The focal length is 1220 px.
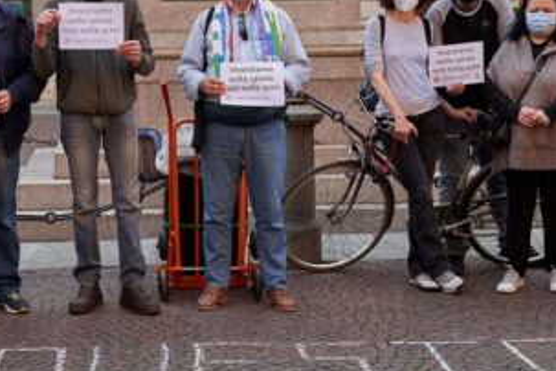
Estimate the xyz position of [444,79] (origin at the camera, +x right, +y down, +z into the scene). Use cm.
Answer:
(105, -67, 788)

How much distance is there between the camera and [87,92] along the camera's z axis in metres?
7.12

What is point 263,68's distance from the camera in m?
7.02

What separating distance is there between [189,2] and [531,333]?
4.40 m

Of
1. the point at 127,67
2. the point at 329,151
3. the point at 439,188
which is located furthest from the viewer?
the point at 329,151

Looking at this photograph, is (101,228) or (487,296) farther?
(101,228)

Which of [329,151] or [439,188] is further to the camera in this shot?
[329,151]

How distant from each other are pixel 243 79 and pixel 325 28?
10.9ft

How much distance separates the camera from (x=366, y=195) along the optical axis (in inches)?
328

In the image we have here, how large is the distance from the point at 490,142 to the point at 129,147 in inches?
92.3

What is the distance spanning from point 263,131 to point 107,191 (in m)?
3.08

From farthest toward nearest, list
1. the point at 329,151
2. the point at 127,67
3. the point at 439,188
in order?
the point at 329,151 → the point at 439,188 → the point at 127,67

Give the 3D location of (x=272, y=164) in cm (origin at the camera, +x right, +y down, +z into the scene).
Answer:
(-3, -12, 725)

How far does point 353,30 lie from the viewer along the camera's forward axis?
402 inches

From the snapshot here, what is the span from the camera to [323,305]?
294 inches

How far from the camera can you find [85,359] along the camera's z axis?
20.3ft

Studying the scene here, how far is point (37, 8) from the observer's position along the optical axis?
975 inches

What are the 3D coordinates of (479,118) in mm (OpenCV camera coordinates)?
(1302, -434, 8093)

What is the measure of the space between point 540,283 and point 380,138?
1.41 meters

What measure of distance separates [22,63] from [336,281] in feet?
8.38

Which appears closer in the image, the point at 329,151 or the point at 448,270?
the point at 448,270

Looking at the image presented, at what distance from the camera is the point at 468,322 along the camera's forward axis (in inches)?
278

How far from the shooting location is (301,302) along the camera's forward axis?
7.55m
